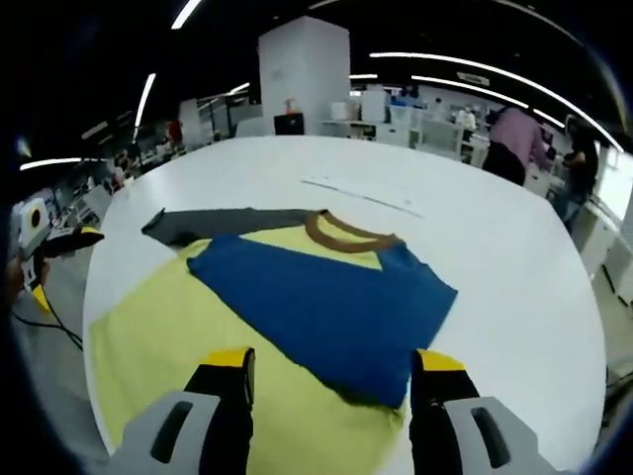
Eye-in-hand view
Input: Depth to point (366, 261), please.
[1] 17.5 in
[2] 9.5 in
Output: [2]
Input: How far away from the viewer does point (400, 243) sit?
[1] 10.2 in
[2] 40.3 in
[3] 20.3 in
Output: [1]
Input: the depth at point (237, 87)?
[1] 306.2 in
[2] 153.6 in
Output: [2]
